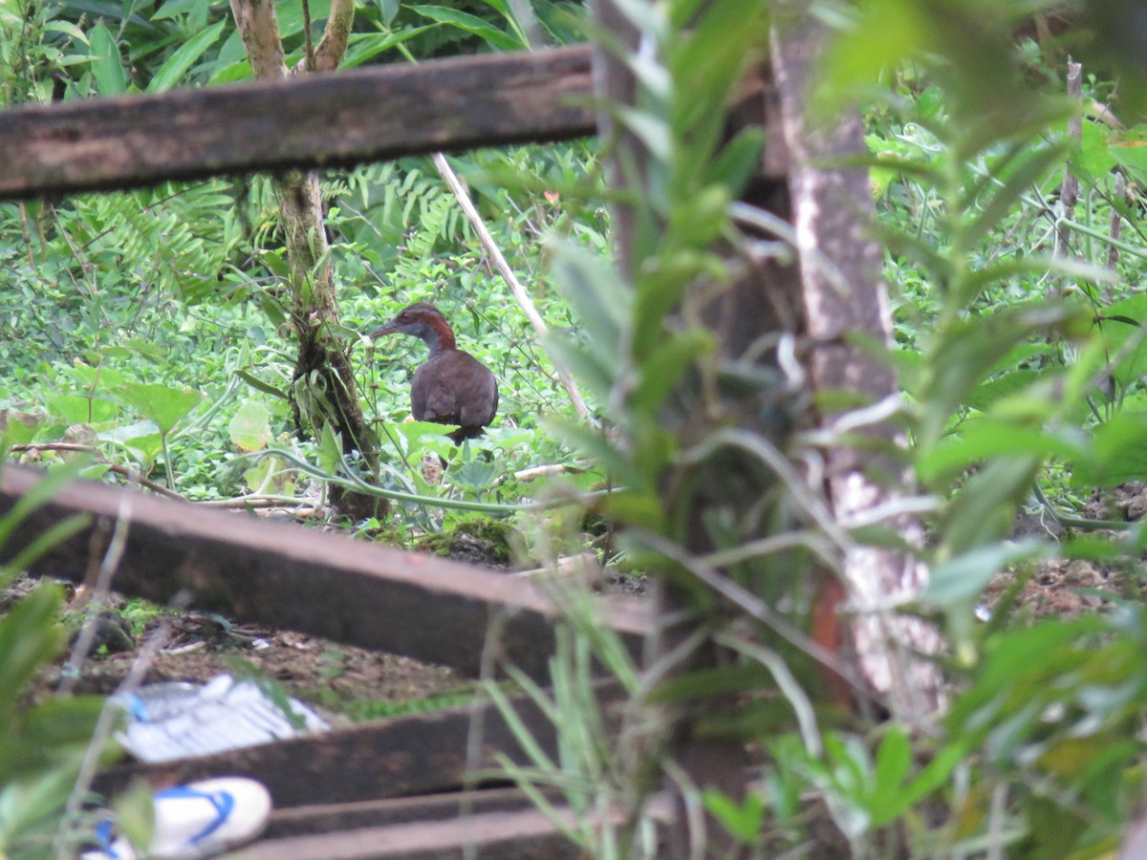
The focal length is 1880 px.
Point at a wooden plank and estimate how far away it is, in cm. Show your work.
Pixel: (361, 757)
Endpoints: (99, 789), (618, 693)
Size in the image = √((618 - 99)² + (789 - 693)²) = 528 px
Real size ≈ 54.4 cm
Depth = focal length × real size / size in the image = 1880 × 54.4 / 528 = 193.7 cm
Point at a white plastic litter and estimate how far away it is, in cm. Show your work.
Pixel: (206, 718)
Endpoints: (128, 722), (321, 718)
Size in the image = √((321 - 128)² + (722 - 718)²) = 193 px
Real size ≈ 21.5 cm
Depth = focal length × real size / size in the image = 1880 × 21.5 / 193 = 209.4 cm
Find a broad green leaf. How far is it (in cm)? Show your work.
Pixel: (992, 446)
Endpoints: (917, 459), (1078, 440)
Size in the image = √((1078 - 917)² + (459 - 440)²) = 162 px
Real size ≈ 12.5 cm
Depth = focal length × real size / size in the image = 1880 × 12.5 / 162 = 145.1 cm
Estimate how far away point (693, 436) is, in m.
1.53
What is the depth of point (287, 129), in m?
1.79
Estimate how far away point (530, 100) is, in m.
1.77
